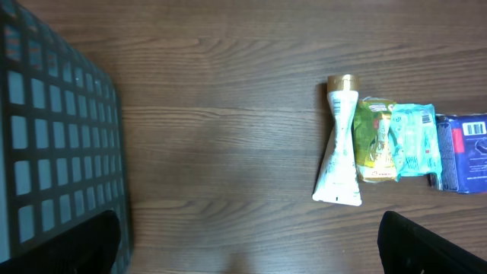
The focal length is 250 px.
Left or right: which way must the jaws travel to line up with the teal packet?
right
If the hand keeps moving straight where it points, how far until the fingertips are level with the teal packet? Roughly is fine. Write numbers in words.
thirty centimetres
